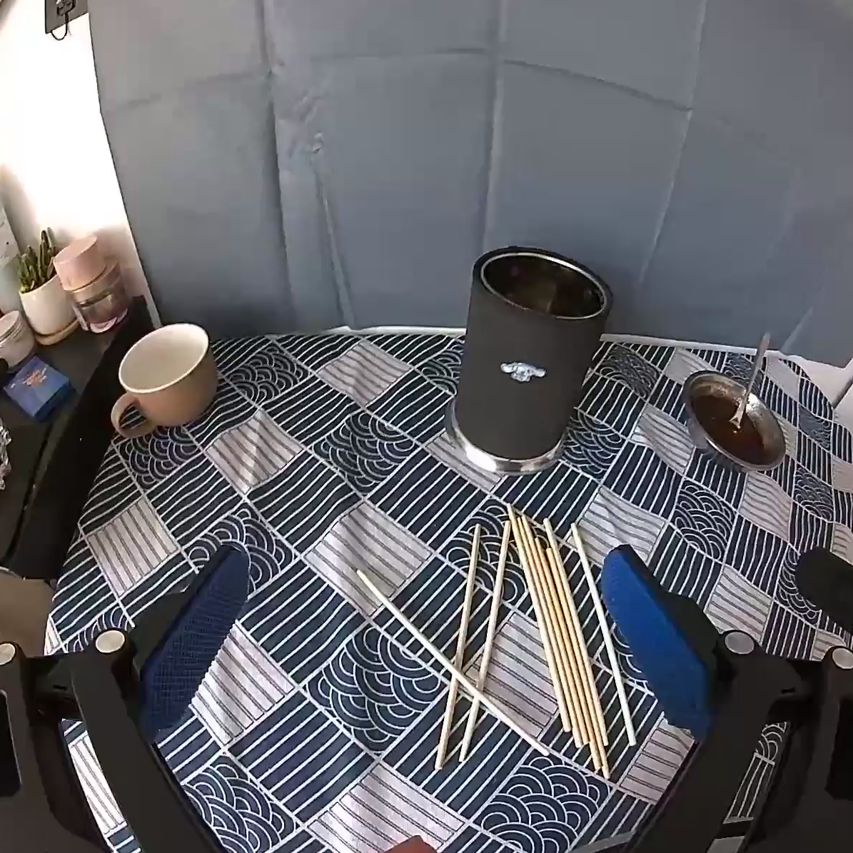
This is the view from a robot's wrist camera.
Compute the depth of the pale wooden chopstick near 489,704 in camera coordinates. No need to be exact.
Answer:
25 centimeters.
I need the width of the dark cylindrical holder. No need to be exact.
Answer:
10 centimeters.
Can you estimate how far the dark cylindrical holder near 513,352 is from the spoon near 766,336? No need to be exact.
Answer:
43 centimeters.
For the log: distance between the beige mug near 188,388 and the pale wooden chopstick near 489,704? No need to be exact.
Answer:
36 centimeters.
